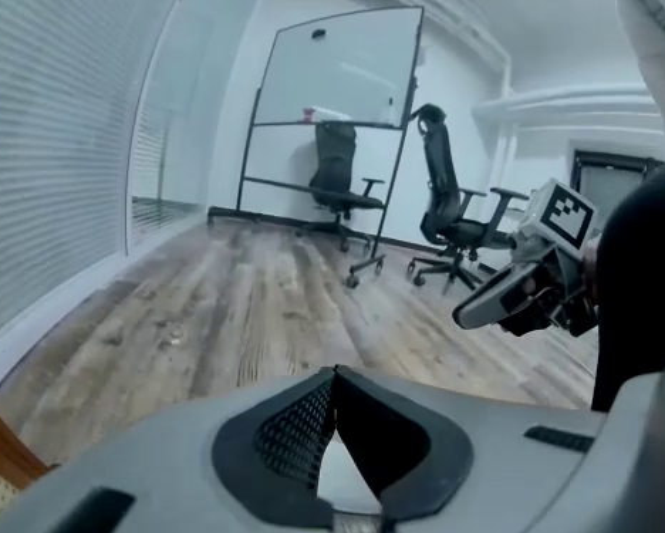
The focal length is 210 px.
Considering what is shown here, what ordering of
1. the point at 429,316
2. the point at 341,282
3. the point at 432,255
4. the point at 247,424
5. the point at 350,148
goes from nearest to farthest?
the point at 247,424 → the point at 429,316 → the point at 341,282 → the point at 350,148 → the point at 432,255

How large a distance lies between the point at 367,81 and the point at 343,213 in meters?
1.01

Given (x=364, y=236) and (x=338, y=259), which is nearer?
(x=338, y=259)

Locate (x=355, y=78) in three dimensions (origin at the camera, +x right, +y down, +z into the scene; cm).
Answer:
(14.4, -110.4, 99.9)

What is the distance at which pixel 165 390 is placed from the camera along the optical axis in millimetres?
300

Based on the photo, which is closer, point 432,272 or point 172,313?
point 172,313

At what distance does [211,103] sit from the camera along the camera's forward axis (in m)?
1.07

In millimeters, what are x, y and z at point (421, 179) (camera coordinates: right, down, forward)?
(1010, -980, 2209)

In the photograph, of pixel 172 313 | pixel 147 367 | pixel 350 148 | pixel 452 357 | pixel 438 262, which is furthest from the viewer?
pixel 350 148

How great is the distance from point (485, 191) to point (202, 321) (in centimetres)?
318.4

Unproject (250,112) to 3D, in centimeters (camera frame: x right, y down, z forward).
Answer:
(-70.5, -133.6, 152.7)

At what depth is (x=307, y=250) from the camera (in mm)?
1375

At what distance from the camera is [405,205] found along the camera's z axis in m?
2.29

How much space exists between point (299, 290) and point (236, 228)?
994mm

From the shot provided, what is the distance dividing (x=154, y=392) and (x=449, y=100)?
125.84 inches

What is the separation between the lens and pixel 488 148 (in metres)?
2.25

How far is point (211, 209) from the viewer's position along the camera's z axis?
167.3 cm

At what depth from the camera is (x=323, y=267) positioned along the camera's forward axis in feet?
3.73

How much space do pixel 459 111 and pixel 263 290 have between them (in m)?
2.91

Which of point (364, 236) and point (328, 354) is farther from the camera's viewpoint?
point (364, 236)

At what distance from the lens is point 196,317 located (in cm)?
51.1

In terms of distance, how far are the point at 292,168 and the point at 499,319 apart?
1983mm

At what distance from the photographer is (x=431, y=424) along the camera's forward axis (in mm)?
63
